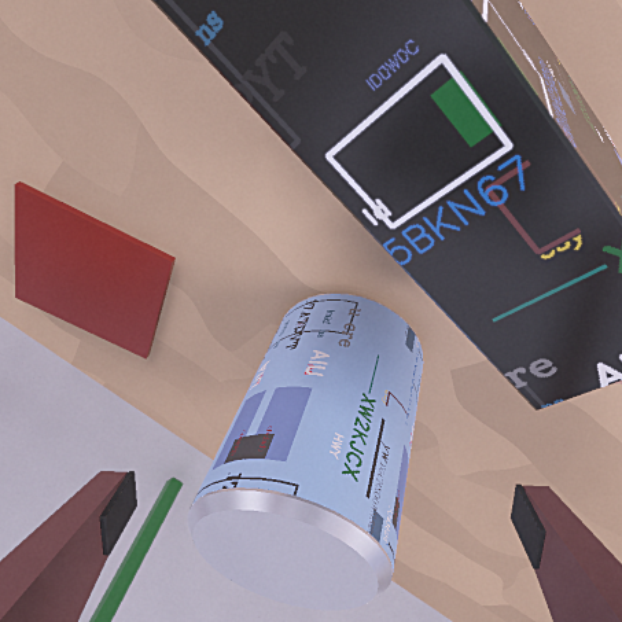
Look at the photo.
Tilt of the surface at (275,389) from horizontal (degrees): 90
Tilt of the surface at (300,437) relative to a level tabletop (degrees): 90
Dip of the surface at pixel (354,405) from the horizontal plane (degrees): 90
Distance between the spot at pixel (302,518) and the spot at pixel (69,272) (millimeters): 190
